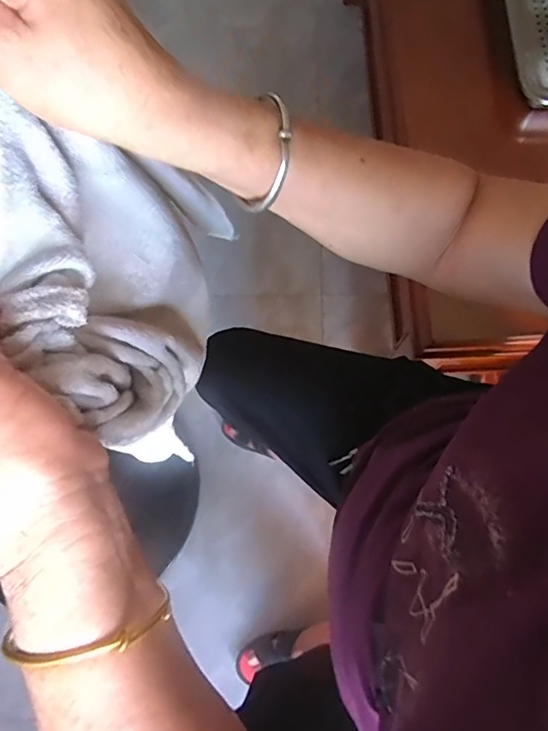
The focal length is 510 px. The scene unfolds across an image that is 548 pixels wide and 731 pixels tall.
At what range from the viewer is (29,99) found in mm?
203

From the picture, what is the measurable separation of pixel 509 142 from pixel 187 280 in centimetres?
68.2

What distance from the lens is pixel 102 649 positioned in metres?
0.225

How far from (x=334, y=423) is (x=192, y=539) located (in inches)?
25.37

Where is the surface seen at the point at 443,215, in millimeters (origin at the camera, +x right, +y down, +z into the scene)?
(109, -96, 303)

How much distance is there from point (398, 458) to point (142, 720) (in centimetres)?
28.4

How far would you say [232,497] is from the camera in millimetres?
1102

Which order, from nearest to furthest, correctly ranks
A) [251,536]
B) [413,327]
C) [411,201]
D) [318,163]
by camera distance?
[318,163] → [411,201] → [413,327] → [251,536]

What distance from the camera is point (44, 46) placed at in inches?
7.30

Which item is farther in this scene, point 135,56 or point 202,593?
point 202,593

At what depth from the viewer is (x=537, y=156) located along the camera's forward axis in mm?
766

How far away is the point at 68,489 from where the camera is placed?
0.726 ft

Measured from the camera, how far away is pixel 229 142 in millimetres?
235

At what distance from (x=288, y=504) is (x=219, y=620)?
254mm

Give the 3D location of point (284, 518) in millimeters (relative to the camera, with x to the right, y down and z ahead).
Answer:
(29, 301, 1069)

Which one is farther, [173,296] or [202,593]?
[202,593]

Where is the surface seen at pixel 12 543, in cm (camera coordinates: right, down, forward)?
(-9.7, 6.6, 21.5)

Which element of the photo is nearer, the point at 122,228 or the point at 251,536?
the point at 122,228

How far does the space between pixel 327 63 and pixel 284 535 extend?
1168 mm

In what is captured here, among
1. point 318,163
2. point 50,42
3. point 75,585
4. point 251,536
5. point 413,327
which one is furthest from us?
point 251,536

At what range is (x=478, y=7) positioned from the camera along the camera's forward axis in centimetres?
72.3

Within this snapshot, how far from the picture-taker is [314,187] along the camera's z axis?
274mm

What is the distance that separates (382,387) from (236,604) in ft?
2.259
